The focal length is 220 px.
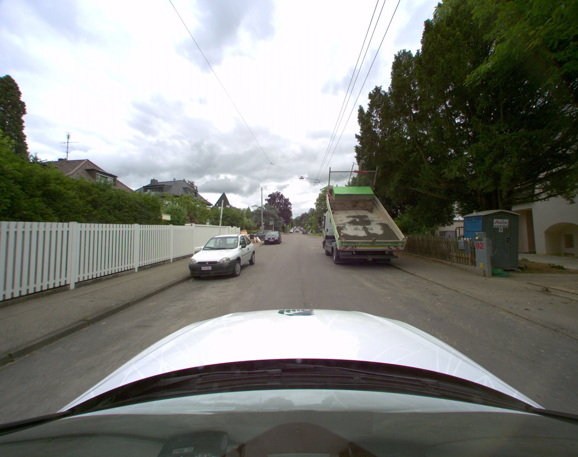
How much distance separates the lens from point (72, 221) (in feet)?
19.9

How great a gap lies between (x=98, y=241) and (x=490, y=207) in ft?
47.9

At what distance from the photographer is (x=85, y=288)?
18.2 feet

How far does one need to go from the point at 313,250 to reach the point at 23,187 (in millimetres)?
13240

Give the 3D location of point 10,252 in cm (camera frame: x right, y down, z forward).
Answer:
(-565, 49, 432)

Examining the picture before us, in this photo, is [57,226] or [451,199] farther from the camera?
[451,199]

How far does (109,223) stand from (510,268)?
1407 cm

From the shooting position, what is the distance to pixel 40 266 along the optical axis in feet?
15.7

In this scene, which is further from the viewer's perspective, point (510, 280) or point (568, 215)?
point (568, 215)

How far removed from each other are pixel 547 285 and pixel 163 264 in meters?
12.6

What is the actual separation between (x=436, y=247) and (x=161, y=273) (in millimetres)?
10688

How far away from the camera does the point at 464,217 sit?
898 centimetres

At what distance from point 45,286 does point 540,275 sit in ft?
45.2

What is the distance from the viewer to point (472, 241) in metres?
7.27

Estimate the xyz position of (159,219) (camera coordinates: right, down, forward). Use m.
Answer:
(-6.05, -0.33, 9.80)

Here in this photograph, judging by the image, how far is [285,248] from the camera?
17152mm

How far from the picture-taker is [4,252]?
4.20 metres

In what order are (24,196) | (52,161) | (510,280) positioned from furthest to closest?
(510,280) → (52,161) → (24,196)

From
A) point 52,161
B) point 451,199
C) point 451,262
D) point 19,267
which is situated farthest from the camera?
point 451,199

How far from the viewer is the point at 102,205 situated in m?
7.08

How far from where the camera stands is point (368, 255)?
27.0 feet

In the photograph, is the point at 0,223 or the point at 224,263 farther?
the point at 224,263

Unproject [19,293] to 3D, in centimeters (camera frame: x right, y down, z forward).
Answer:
(-560, 134, 443)
